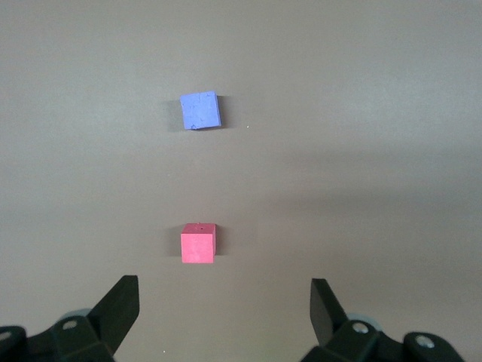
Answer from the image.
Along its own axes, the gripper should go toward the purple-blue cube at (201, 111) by six centimetres to the left and sixteen centimetres up.
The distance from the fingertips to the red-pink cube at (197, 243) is forty centimetres.
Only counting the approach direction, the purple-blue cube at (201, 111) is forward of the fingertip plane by thirty-five centimetres.
